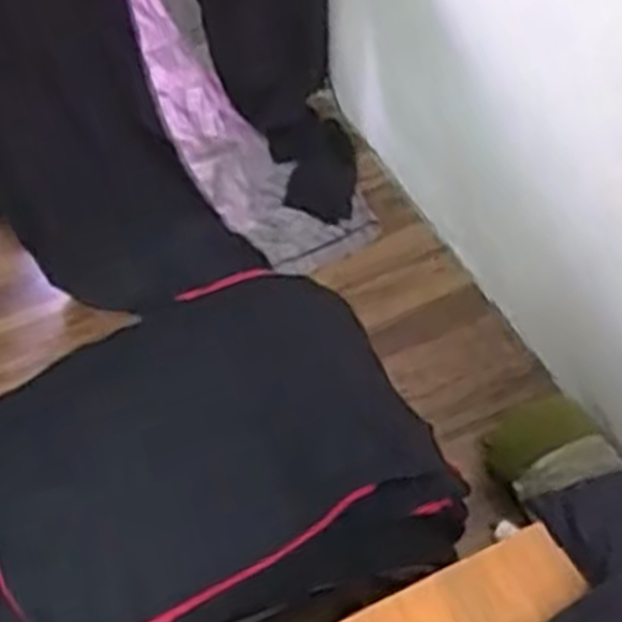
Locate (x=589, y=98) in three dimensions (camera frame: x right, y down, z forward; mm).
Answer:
(517, -395, 1859)

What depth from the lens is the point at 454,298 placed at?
2.00 metres

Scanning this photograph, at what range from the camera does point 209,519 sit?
113.6 cm

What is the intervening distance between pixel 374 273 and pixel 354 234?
103mm

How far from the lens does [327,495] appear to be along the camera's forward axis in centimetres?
112.9

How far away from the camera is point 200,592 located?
1043 mm

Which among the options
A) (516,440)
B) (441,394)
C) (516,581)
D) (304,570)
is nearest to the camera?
(516,581)

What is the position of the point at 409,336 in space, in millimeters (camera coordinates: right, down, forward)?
(194, 50, 1965)

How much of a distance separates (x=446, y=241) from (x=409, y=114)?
326 mm

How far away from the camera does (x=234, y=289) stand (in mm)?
1248

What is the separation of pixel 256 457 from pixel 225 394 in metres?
0.09

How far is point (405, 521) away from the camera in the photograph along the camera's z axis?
1102 millimetres

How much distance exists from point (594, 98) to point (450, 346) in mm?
537

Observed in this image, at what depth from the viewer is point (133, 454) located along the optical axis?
1190 mm

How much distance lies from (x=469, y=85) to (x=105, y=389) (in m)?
1.16

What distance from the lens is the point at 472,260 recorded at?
209.8cm

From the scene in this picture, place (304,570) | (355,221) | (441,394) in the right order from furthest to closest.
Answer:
(355,221), (441,394), (304,570)

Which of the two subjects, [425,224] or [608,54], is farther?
[425,224]

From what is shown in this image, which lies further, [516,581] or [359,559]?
[359,559]

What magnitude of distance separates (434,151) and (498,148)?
0.580 feet

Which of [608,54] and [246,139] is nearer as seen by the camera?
[608,54]

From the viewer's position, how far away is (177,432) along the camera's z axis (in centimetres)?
119.1

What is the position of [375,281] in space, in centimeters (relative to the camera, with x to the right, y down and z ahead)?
(13.3, -6.1, 204.3)
